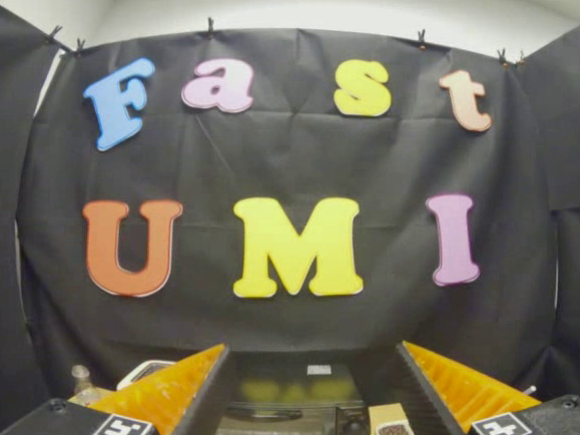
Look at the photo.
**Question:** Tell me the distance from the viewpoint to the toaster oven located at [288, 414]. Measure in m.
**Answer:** 0.425 metres

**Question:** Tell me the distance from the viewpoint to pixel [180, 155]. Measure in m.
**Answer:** 0.914 metres

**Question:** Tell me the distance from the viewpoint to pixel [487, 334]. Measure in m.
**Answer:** 0.812 metres

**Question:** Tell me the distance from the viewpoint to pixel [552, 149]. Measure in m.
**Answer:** 0.855 metres

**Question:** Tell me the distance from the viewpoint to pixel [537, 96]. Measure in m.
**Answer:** 0.905 metres

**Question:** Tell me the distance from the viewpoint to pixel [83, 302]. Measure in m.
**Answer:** 0.807 metres

